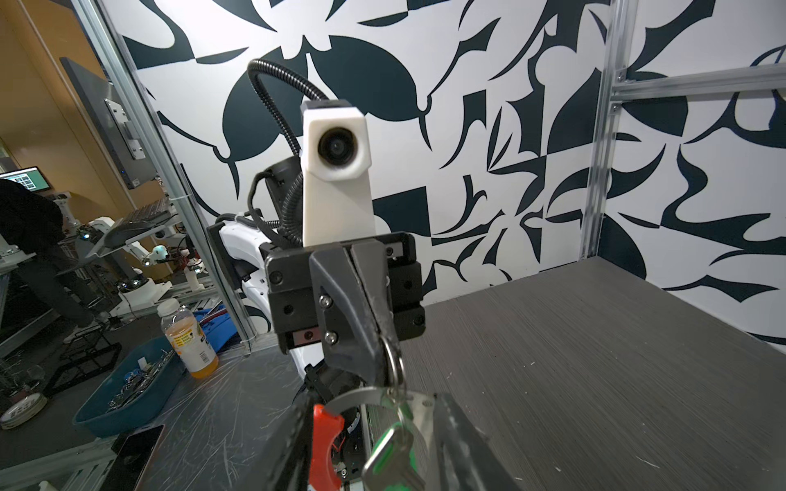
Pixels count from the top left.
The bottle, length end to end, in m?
Around 0.203 meters long.
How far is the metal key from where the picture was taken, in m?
About 0.073 meters.
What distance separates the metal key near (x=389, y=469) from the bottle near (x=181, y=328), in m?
About 0.725 meters.
